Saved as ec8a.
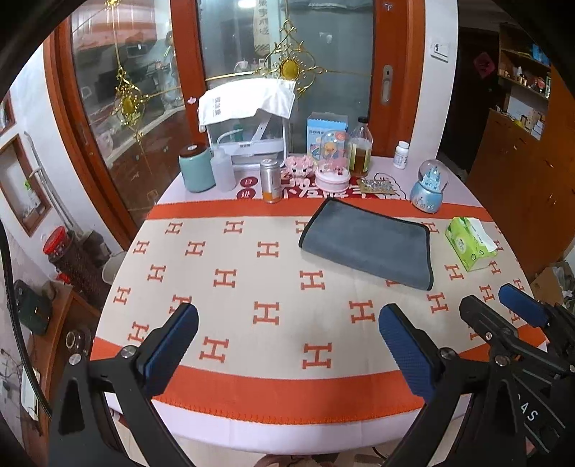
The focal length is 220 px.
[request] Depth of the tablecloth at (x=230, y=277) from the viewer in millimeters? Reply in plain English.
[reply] About 437 millimetres from the camera.
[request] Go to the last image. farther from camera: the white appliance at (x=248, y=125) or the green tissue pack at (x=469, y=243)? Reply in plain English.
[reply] My answer is the white appliance.
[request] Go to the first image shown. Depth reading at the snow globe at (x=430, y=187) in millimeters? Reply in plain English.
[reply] About 515 millimetres.
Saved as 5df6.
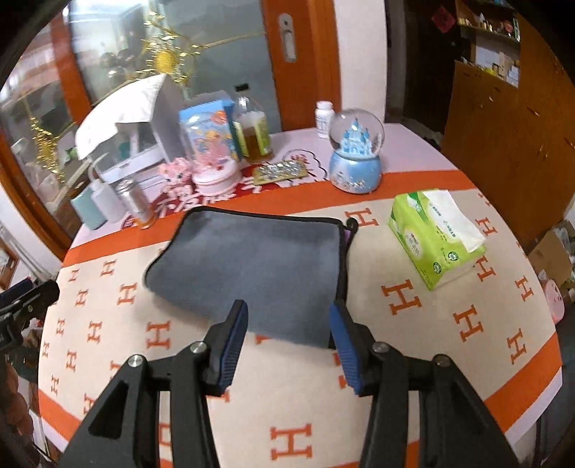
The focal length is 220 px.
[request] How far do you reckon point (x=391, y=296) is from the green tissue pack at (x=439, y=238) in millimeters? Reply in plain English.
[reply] Straight line: 100 millimetres.
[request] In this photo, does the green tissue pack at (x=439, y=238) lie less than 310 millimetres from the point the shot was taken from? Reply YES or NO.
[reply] YES
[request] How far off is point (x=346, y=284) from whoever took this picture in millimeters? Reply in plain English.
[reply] It's roughly 273 millimetres from the lens.
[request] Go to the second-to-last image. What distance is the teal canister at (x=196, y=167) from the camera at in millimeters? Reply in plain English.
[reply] Maybe 585 millimetres.
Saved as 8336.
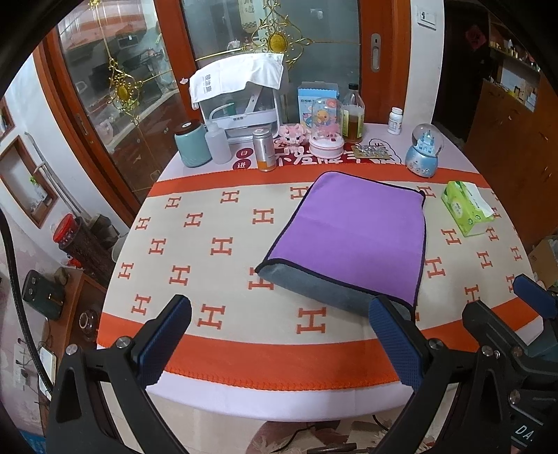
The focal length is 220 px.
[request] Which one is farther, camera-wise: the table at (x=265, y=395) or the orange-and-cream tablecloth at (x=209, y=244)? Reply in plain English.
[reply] Farther: the orange-and-cream tablecloth
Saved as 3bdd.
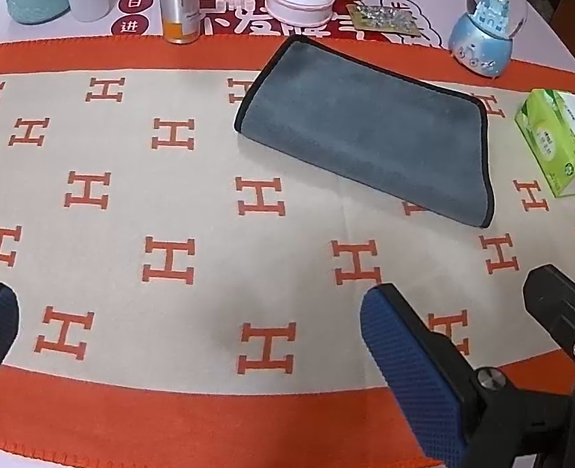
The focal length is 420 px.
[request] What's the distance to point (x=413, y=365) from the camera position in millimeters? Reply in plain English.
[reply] Roughly 95 millimetres from the viewpoint.
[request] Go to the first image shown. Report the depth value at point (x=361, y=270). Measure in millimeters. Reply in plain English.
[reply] Approximately 430 millimetres.
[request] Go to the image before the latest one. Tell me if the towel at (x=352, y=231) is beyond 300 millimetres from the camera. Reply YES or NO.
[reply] YES
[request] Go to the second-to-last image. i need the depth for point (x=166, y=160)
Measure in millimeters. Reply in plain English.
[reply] 974 millimetres or so.
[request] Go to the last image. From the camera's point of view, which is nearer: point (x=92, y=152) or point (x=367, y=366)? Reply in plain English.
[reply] I'd say point (x=367, y=366).
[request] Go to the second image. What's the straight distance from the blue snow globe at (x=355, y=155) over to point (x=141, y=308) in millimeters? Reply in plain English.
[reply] Estimated: 447 millimetres.
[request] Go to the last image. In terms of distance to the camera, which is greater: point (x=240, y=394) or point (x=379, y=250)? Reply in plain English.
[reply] I'd go with point (x=379, y=250).
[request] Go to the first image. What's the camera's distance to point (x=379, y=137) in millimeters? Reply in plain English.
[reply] The camera is 756 millimetres from point (x=379, y=137).
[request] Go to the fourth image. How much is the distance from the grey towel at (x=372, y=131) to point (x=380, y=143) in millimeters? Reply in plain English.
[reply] 18 millimetres or so.
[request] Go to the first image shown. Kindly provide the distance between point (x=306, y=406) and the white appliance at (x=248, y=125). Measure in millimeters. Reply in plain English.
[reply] Close to 709 millimetres.
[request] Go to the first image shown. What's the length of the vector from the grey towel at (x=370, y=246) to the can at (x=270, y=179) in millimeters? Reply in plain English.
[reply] That's roughly 292 millimetres.
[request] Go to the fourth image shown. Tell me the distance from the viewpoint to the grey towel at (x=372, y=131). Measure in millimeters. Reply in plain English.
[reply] Around 460 millimetres.
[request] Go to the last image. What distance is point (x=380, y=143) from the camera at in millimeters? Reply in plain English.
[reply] I'd say 453 millimetres.
